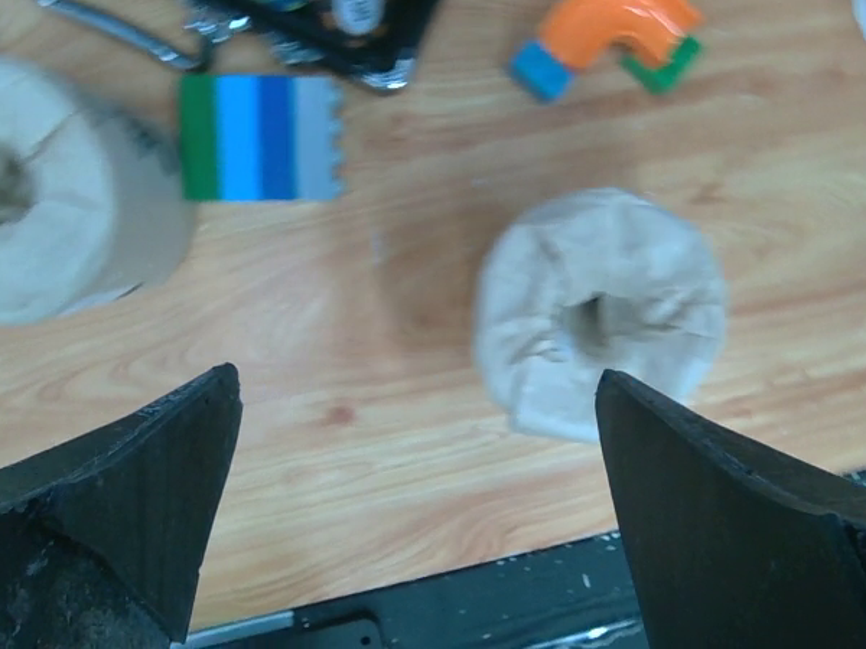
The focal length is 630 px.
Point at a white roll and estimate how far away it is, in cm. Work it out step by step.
Position in the image: (602, 296)
Endpoints: (478, 363), (713, 258)
Apparent size = √((713 − 478)² + (363 − 258)²) = 257 px
Physical size ≈ 10.5 cm
Depth = focal length × physical size / apparent size = 630 × 10.5 / 257 = 25.7 cm
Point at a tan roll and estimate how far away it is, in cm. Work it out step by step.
Position in the image: (19, 212)
Endpoints: (12, 323), (27, 64)
Apparent size = √((27 − 12)² + (323 − 64)²) = 259 px
Physical size ≈ 9.8 cm
Depth = focal length × physical size / apparent size = 630 × 9.8 / 259 = 23.8 cm
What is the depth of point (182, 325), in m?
0.361
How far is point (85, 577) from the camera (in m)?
0.080
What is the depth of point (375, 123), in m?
0.359
